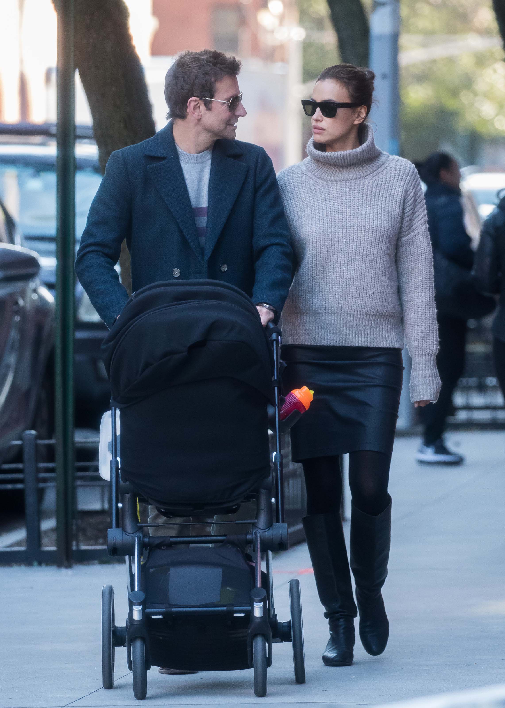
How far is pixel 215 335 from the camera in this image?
7473mm

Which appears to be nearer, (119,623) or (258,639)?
(258,639)

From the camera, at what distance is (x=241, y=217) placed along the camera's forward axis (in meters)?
8.59

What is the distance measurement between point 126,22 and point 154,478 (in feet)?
19.9

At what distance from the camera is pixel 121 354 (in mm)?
7602

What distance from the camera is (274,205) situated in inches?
341

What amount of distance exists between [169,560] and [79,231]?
10514 millimetres

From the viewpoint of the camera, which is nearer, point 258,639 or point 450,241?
point 258,639

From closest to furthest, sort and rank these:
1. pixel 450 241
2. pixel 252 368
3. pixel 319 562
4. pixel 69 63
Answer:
pixel 252 368
pixel 319 562
pixel 69 63
pixel 450 241

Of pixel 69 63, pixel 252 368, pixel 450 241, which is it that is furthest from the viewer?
pixel 450 241

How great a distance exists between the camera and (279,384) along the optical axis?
790 cm

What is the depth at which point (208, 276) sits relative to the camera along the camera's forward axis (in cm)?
852

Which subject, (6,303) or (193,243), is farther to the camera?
(6,303)

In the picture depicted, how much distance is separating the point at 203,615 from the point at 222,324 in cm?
86

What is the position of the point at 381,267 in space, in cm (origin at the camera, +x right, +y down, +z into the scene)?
(44, -30, 892)

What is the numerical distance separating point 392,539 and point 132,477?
6.22 meters

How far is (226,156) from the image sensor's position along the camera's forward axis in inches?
340

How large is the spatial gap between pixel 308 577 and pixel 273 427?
3846mm

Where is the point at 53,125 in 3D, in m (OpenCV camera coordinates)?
(-1.57, -1.79, 20.58)

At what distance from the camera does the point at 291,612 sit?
785 cm

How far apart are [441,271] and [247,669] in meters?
9.45

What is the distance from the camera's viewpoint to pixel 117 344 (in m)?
7.64

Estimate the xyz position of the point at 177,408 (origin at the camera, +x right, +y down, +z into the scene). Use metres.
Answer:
(-0.22, 0.16, 7.62)
